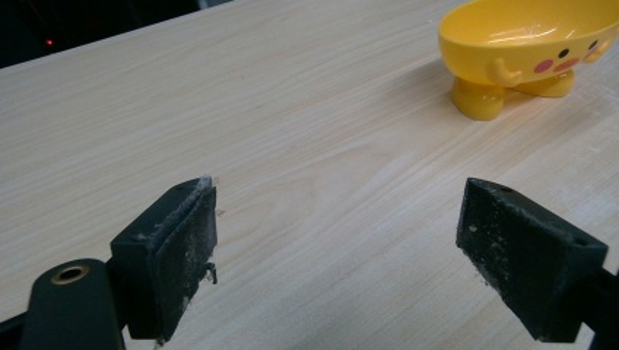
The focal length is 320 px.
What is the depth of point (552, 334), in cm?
6.9
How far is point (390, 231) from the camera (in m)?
0.177
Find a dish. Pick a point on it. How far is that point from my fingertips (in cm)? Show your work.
Where the fingertips would meet: pixel (336, 196), depth ≈ 11.4 cm
Dish: pixel (530, 50), depth ≈ 18.3 cm
Forward = object depth − fingertip depth = 18.3 − 11.4 = 6.9 cm
Right of the fingertips ≈ 11.9 cm
Down from the fingertips ≈ -8.0 cm
Straight-line distance = √(forward² + right² + down²) = √(6.9² + 11.9² + (-8.0)²) = 15.9 cm
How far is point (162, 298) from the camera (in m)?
0.066
